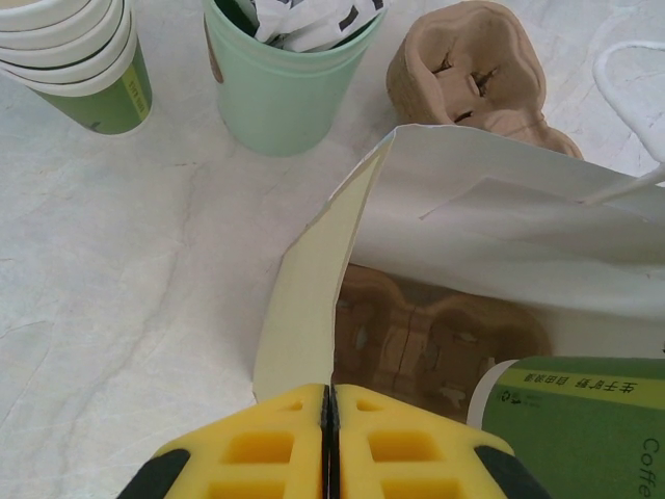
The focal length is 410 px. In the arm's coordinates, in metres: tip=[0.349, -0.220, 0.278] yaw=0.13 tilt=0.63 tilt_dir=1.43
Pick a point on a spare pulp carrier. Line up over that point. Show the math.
Spare pulp carrier: at (473, 62)
Going straight down, the gripper lands at: (270, 337)
Error right in the picture: about 0.165 m
Error up in the picture: about 0.232 m
Picture right, in the arm's axes = (cos(yaw), sin(yaw)) = (cos(0.13), sin(0.13)) = (0.992, 0.130)
Picture up, in the arm's axes = (-sin(yaw), cos(yaw)) = (-0.130, 0.992)
Move = error right * picture right + error up * picture up = 0.165 * (0.992, 0.130) + 0.232 * (-0.130, 0.992) = (0.134, 0.252) m
Goal = tip + move = (0.349, -0.220) + (0.134, 0.252) = (0.483, 0.032) m
Length of the move = sqrt(0.134^2 + 0.252^2) = 0.285 m
Lined up to begin with (within 0.02 m)? 0.285 >= 0.02, so no
